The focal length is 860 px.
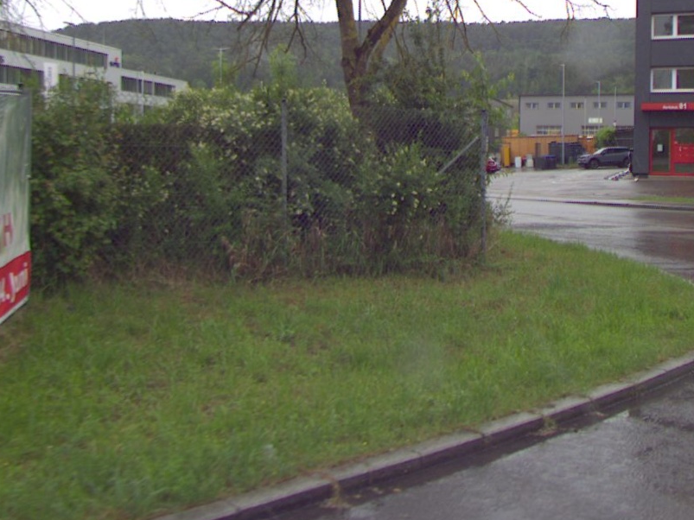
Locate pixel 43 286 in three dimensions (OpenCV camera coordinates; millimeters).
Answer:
(-2802, 228, 8001)

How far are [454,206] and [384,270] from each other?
5.05 ft

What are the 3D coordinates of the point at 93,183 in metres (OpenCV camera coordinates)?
(-2.56, -0.75, 8.66)

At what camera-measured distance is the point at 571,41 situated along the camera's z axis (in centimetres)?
1154

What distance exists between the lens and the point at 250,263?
30.7ft

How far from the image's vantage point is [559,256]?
12.7 metres

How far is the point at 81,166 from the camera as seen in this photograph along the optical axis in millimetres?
7799

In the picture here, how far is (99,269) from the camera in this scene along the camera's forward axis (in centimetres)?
861

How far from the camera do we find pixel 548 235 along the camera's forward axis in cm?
1653

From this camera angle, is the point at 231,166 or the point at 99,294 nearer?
the point at 99,294

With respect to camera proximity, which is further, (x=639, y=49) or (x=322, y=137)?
(x=639, y=49)

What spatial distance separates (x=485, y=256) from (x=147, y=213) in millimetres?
4284

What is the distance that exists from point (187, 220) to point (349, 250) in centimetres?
193

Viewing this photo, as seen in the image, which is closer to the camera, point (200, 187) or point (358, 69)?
point (200, 187)

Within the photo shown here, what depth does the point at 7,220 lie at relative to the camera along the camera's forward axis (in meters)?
6.85

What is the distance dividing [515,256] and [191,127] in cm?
487

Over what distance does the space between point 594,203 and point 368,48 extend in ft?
53.9

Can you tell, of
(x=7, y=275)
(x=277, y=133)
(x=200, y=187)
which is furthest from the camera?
(x=277, y=133)

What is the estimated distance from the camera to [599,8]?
36.8 ft

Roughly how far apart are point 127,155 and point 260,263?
1983mm

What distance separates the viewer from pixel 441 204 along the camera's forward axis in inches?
505

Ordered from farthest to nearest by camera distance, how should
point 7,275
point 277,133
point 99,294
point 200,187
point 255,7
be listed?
point 255,7
point 277,133
point 200,187
point 99,294
point 7,275

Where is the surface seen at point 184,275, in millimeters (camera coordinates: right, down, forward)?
(-1689, 140, 9017)
